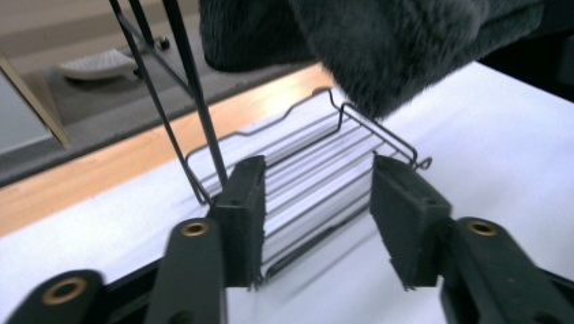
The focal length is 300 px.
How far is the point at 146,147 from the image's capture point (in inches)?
15.26

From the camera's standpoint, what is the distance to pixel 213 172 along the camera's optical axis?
0.333m

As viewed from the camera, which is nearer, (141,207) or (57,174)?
(141,207)

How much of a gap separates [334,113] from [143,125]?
1172mm

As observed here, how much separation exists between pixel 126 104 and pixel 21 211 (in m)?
1.262

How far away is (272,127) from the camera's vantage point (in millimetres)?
388

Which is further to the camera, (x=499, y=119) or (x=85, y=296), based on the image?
(x=499, y=119)

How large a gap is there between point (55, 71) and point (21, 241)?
179.6cm

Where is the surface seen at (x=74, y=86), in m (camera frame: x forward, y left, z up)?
(1.527, 1.112, 0.396)

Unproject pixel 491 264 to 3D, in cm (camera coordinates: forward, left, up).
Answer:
(5.4, -3.8, -1.9)

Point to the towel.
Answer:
(381,45)

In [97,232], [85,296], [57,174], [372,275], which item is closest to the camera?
[85,296]

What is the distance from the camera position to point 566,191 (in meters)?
0.317

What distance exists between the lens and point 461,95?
0.442 metres

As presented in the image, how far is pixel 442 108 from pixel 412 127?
71 millimetres

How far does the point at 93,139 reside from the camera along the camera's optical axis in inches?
49.95

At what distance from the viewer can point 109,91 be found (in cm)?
149.8

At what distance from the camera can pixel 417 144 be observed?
1.204 ft
